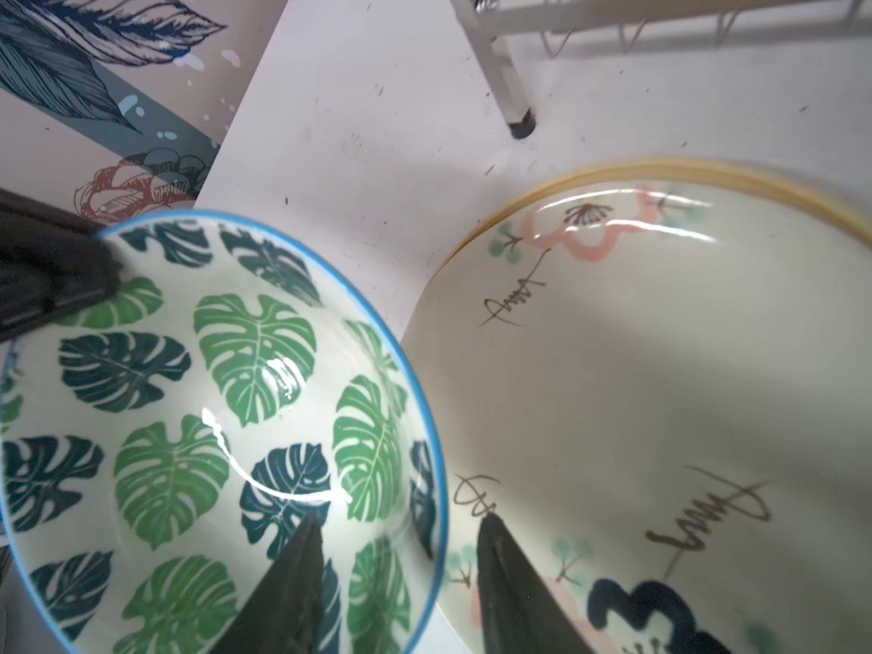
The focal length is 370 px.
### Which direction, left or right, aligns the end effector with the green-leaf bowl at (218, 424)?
left

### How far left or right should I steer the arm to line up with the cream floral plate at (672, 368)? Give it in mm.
right 110

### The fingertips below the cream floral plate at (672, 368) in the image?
yes

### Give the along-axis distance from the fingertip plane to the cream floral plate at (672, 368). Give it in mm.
61

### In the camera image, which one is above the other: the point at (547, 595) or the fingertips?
the fingertips

